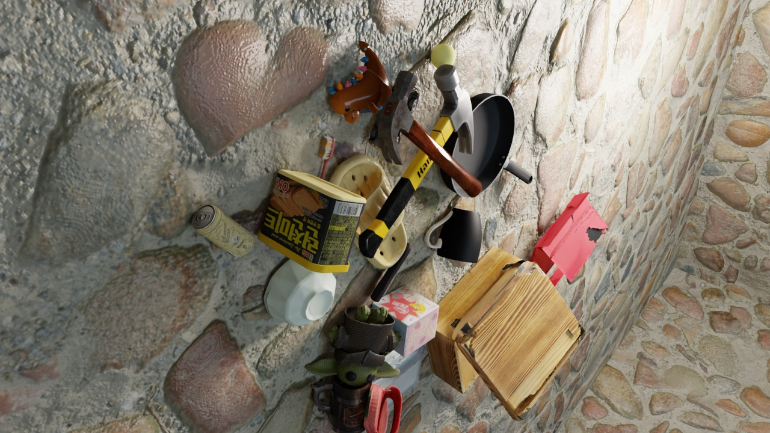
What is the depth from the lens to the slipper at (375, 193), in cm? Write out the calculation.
Opposite edges: (347, 158), (396, 262)
Actual size across the line of sight ≈ 18.7 cm
Apparent size = √((396 − 347)² + (262 − 158)²) = 115 px
Focal length ≈ 550 px
Depth = focal length × actual size ÷ apparent size = 550 × 18.7 ÷ 115 = 89.4 cm
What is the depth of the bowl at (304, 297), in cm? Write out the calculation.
Opposite edges: (267, 284), (332, 306)
Actual size across the line of sight ≈ 10.4 cm
Apparent size = √((332 − 267)² + (306 − 284)²) = 69 px
Depth = focal length × actual size ÷ apparent size = 550 × 10.4 ÷ 69 = 82.9 cm
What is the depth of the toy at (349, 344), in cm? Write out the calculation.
Opposite edges: (307, 370), (398, 371)
Actual size across the line of sight ≈ 16.2 cm
Apparent size = √((398 − 307)² + (371 − 370)²) = 91 px
Depth = focal length × actual size ÷ apparent size = 550 × 16.2 ÷ 91 = 97.9 cm
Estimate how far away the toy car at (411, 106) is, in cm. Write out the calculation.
Opposite edges: (416, 88), (368, 144)
Actual size across the line of sight ≈ 11.4 cm
Apparent size = √((416 − 368)² + (144 − 88)²) = 74 px
Depth = focal length × actual size ÷ apparent size = 550 × 11.4 ÷ 74 = 84.7 cm
